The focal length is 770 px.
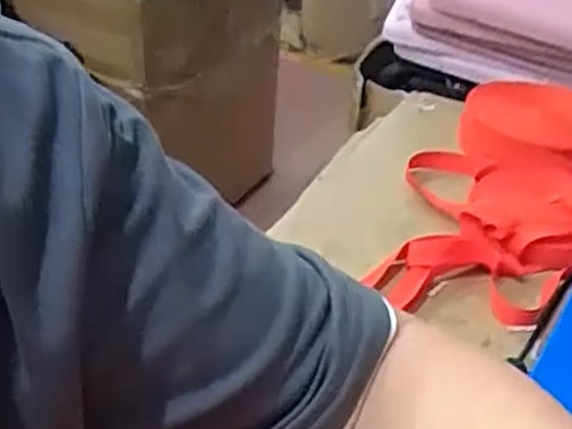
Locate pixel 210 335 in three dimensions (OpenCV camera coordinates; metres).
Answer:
(-0.026, 0.043, 0.274)

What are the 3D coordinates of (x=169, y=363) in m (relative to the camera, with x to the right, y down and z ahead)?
(-0.040, 0.052, 0.271)

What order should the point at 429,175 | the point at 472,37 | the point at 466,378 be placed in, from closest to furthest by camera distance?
1. the point at 466,378
2. the point at 429,175
3. the point at 472,37

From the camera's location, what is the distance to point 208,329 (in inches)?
10.79

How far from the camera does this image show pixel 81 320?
0.840 feet

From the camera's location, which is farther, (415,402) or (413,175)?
(413,175)

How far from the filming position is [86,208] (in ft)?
0.818

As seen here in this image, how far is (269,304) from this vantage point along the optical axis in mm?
288

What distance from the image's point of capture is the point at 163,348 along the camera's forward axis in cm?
26.8

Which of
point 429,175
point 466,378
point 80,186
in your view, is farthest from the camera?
point 429,175

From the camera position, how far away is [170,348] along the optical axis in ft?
0.884

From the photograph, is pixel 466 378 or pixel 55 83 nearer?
pixel 55 83

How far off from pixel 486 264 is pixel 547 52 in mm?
481

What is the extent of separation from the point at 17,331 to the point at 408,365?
145 millimetres

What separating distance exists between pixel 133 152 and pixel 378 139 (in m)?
0.747

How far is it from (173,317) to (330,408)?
0.071 m

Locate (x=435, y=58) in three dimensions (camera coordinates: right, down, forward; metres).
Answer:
(0.218, -0.228, 1.130)

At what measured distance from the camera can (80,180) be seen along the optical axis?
9.67 inches

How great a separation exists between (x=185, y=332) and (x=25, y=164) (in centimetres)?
7.6

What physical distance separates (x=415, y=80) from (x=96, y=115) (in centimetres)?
96.5

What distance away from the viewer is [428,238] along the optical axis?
741 millimetres

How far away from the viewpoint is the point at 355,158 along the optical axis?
39.98 inches

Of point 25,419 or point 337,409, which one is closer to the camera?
point 25,419
